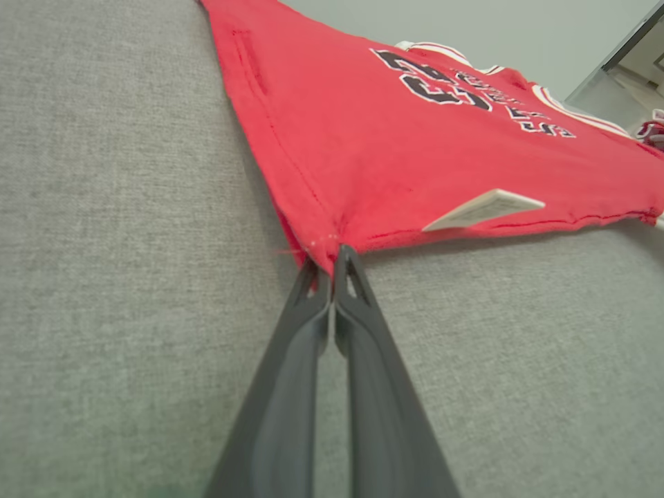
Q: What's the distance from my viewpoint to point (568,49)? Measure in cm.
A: 82.6 cm.
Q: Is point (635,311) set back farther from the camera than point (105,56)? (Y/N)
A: Y.
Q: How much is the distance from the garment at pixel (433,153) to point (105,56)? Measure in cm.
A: 17.3 cm.
